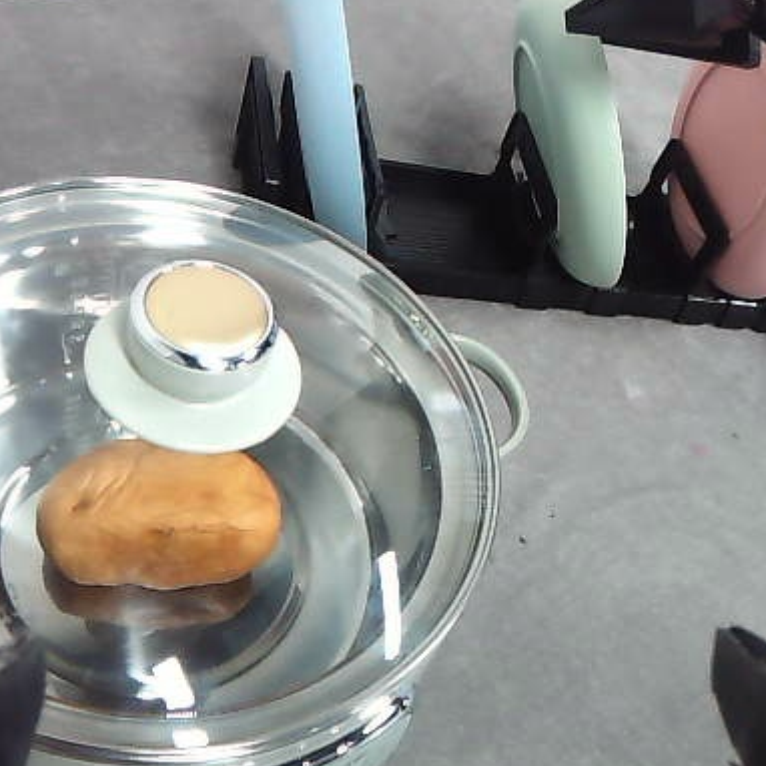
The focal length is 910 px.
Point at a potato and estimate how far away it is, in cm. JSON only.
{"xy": [137, 514], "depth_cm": 34.7}
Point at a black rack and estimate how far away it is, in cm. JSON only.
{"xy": [458, 233], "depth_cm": 65.3}
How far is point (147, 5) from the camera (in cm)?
71.8
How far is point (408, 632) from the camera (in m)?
0.312
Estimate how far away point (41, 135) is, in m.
0.593
